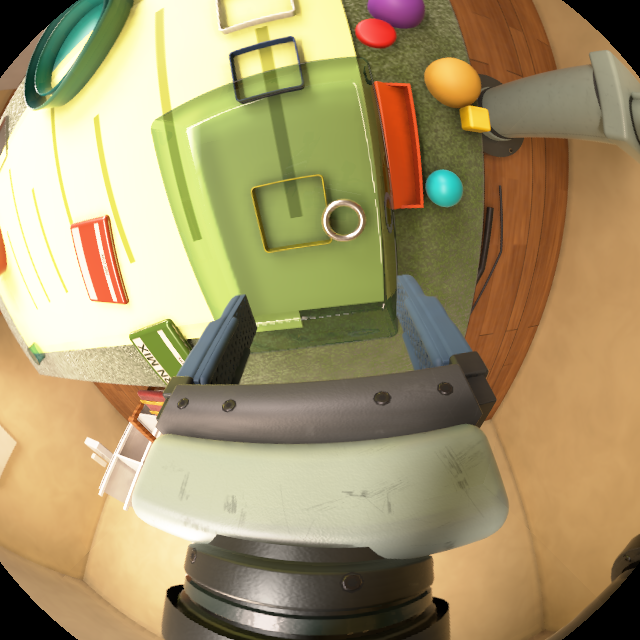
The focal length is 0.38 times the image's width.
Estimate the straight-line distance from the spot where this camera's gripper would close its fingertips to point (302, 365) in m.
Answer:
0.466

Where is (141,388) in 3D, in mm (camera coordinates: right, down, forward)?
(-1921, 737, 2037)

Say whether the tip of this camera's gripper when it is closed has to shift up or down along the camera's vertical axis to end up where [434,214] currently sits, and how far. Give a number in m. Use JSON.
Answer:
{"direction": "up", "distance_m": 0.183}

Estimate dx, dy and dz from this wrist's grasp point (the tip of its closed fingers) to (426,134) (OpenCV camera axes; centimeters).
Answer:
(18.0, -30.5, 14.5)

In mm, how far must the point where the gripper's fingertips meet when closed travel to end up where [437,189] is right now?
308

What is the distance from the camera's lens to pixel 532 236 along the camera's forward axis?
3.457 feet

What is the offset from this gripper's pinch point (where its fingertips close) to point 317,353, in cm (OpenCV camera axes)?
(-0.7, 9.1, 42.2)

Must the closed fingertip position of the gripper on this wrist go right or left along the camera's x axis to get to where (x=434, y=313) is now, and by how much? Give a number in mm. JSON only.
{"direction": "right", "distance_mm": 51}

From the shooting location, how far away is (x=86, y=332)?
56.5cm

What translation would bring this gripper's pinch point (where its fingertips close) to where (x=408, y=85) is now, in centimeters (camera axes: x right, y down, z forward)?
(13.7, -35.5, 7.8)

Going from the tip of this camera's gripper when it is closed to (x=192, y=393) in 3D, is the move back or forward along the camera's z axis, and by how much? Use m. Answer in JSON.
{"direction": "back", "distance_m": 0.084}

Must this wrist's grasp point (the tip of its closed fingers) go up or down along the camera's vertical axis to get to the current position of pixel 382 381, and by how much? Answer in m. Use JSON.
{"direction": "down", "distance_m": 0.028}

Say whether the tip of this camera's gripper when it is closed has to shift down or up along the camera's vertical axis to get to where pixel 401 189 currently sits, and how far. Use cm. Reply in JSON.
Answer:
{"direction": "up", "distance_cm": 20.1}

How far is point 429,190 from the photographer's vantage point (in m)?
0.324

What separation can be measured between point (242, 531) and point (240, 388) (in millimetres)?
43

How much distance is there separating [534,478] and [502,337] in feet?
4.710

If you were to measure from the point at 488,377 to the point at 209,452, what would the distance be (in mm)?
2354

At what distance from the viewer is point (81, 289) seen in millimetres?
469

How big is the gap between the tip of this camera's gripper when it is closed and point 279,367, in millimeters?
485

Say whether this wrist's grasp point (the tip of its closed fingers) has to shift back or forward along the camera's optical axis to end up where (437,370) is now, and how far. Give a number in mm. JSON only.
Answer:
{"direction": "back", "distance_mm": 90}
